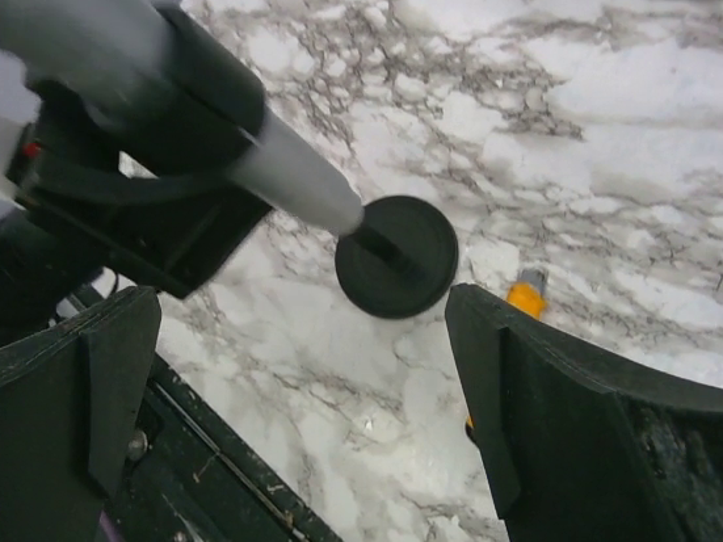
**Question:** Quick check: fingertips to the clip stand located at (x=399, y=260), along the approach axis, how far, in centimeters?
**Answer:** 18.0

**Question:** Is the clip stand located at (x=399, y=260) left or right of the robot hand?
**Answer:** right

